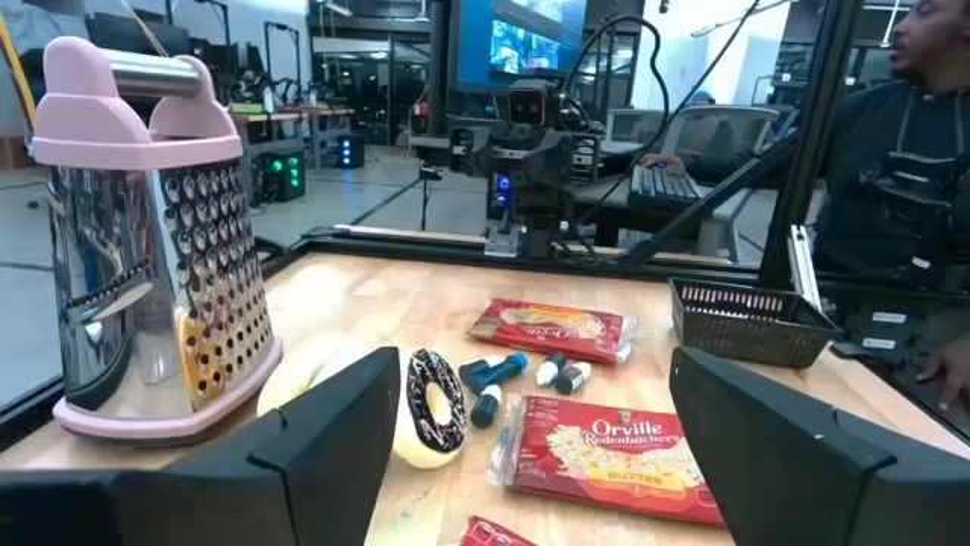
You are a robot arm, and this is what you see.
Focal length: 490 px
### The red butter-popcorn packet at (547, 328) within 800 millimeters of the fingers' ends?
Yes.

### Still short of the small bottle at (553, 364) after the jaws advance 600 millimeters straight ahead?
No.

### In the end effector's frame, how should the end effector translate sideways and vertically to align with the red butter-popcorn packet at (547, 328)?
The gripper should go 52 millimeters right and 178 millimeters down.

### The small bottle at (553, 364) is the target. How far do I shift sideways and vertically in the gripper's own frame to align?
To line the gripper up with the small bottle at (553, 364) in its own frame, it should move 49 millimeters right and 177 millimeters down.

